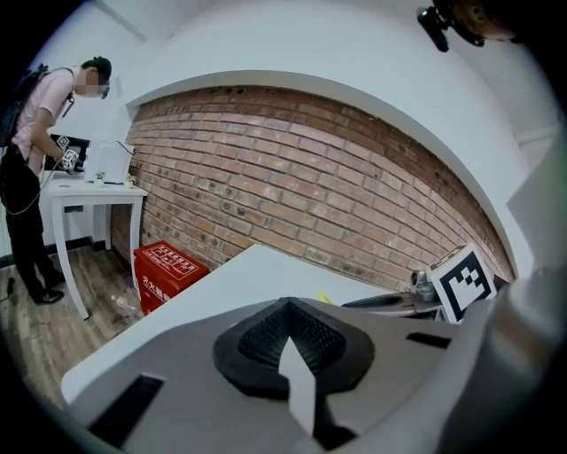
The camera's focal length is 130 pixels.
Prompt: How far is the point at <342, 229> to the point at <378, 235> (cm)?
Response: 16.4 cm

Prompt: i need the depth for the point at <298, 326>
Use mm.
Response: 90 mm

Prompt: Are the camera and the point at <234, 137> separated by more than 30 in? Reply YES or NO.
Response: NO

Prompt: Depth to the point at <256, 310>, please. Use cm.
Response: 8.8 cm

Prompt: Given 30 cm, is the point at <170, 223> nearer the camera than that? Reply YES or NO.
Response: NO

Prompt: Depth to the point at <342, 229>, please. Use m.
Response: 0.506 m

